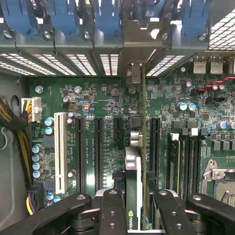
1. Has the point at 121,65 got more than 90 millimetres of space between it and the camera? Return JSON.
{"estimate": true}
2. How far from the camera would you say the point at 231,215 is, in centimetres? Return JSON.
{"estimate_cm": 8.2}
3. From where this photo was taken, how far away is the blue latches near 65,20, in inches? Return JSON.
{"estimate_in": 3.5}
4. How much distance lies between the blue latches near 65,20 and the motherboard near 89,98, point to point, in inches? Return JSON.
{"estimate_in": 4.9}
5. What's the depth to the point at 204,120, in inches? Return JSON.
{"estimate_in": 8.4}
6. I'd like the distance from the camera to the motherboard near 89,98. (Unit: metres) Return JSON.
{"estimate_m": 0.211}
